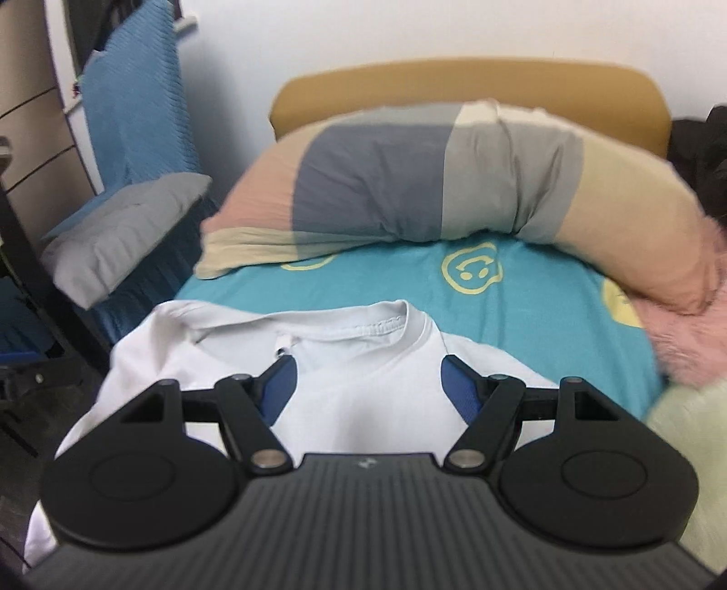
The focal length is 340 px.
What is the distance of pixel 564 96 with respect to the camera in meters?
0.470

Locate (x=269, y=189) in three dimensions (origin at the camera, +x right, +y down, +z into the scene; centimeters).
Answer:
(-11.7, -10.8, 37.7)

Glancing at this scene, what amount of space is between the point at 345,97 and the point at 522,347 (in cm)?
54.1

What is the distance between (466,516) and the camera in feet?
0.135

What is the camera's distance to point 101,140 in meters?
0.830

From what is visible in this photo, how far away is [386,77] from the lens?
1.827ft

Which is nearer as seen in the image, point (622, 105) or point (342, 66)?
point (622, 105)

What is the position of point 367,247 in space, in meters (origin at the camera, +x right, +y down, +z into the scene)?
(-0.001, -0.037, 0.369)

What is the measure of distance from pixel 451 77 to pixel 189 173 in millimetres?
586

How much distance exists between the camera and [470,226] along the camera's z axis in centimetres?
34.4

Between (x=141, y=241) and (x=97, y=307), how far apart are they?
0.175 m

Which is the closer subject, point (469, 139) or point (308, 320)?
point (308, 320)

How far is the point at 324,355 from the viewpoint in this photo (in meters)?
0.252

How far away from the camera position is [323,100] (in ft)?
1.909

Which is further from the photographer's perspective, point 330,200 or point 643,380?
point 330,200

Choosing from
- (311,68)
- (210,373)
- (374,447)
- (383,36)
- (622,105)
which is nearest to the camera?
(374,447)

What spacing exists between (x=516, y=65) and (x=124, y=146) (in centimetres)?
104.6

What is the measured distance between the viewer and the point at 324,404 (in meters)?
0.212

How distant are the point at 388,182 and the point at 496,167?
0.116m

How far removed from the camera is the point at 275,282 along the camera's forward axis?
1.135 feet

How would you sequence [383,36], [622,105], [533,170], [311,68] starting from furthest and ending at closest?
[311,68] → [383,36] → [622,105] → [533,170]

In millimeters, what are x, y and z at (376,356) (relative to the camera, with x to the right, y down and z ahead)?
(6, 53, 233)

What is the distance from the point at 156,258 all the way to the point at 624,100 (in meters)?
1.000
